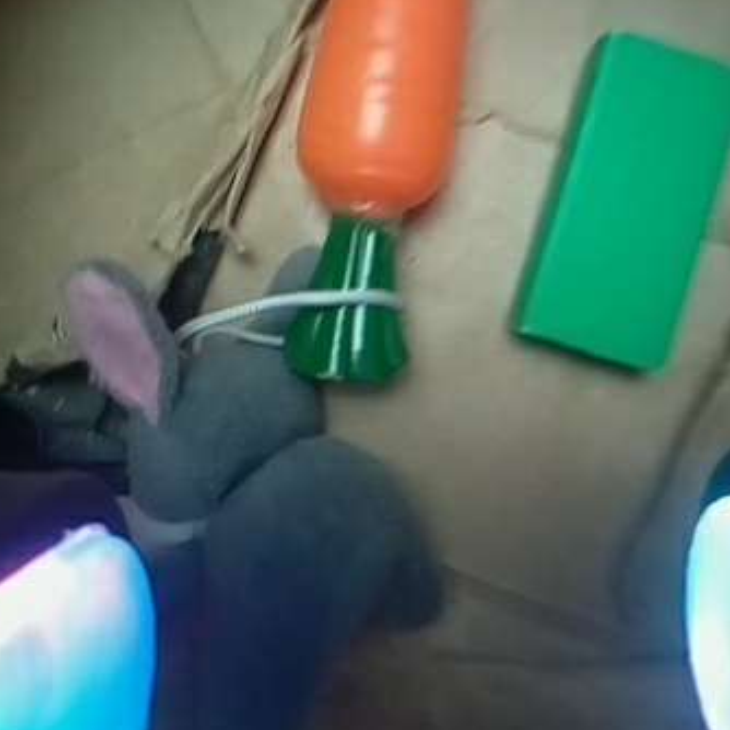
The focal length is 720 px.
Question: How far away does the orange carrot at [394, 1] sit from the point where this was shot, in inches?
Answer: 5.2 inches

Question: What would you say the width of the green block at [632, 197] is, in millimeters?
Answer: 31 millimeters

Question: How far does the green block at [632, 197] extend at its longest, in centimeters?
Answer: 6.2 centimeters

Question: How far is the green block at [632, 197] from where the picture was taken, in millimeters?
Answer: 138 millimeters

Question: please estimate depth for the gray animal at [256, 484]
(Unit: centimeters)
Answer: 12.0 centimeters

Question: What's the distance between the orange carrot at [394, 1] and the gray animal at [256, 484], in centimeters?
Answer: 8.9 centimeters

